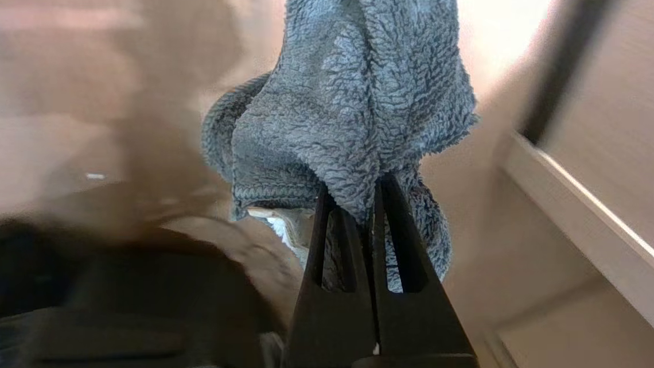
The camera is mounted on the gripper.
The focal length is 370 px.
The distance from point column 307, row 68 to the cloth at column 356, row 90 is 2 centimeters.
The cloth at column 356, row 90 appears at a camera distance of 11 centimeters.
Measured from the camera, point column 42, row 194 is 44 centimeters away.
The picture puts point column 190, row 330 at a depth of 39 centimeters.
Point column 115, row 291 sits 43 centimeters from the camera.
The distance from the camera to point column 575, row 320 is 91 centimeters.
